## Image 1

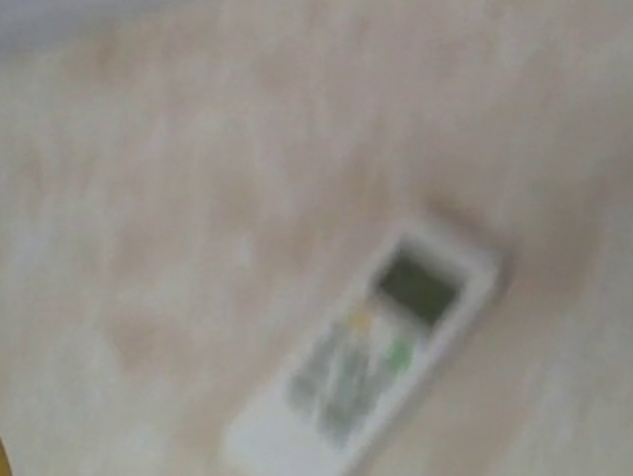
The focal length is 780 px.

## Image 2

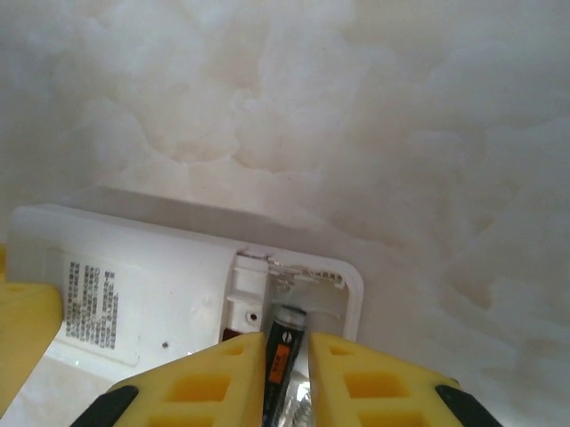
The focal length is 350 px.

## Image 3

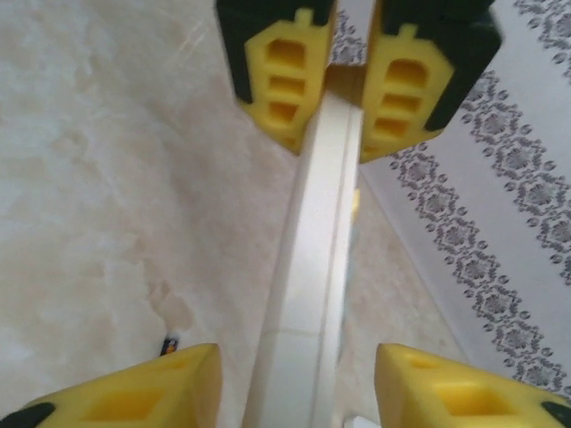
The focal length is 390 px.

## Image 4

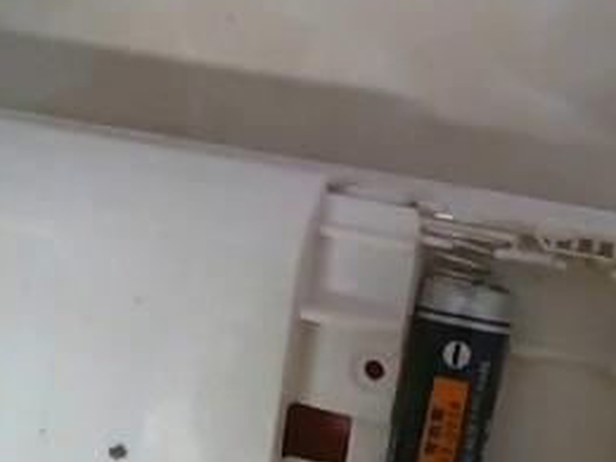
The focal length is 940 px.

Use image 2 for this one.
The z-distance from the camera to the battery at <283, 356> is 3.9 inches.
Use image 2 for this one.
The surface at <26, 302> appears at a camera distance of 3.8 inches.
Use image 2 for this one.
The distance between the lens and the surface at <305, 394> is 4.3 inches.
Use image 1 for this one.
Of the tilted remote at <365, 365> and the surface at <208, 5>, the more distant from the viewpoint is the surface at <208, 5>.
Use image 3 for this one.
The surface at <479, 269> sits 23.3 inches from the camera.
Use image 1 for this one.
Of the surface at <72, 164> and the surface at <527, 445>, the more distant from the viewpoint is the surface at <72, 164>.
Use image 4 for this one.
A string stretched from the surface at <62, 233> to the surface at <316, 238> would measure 1.1 inches.
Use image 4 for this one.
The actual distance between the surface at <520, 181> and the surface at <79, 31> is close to 2.3 inches.
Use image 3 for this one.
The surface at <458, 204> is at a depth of 23.7 inches.
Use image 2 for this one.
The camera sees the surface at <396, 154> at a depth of 3.9 inches.
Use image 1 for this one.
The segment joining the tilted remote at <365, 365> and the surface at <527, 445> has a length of 2.7 inches.
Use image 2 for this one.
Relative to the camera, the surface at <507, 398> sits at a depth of 3.7 inches.
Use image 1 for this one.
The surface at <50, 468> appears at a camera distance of 14.6 inches.
